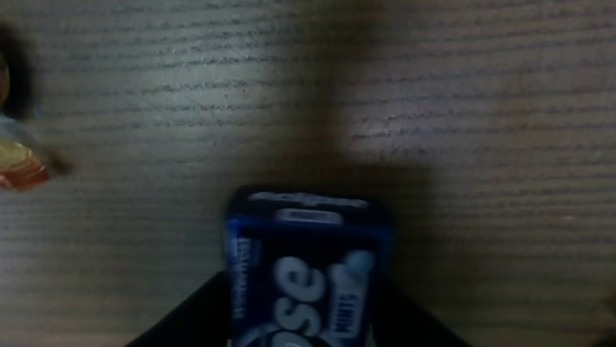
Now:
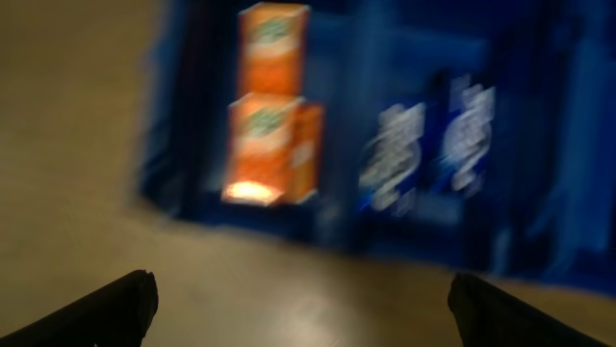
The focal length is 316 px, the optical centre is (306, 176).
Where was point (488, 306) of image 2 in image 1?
on the gripper
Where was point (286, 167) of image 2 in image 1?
out of view
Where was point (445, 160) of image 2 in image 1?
out of view
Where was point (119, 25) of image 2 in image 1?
out of view
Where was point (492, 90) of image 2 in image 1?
out of view
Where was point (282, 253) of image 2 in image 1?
out of view
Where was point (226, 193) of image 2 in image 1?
out of view
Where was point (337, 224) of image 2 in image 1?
out of view
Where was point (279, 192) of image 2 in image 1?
out of view
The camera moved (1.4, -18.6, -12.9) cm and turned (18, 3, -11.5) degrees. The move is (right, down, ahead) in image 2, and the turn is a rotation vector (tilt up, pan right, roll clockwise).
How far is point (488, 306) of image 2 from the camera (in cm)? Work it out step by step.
Same point in image 1: it moves with the camera, so can't triangulate
Depth by eye ≈ 8.3 cm
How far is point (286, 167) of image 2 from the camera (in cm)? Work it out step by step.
Same point in image 1: out of view, so can't triangulate
Depth by eye ≈ 19.4 cm
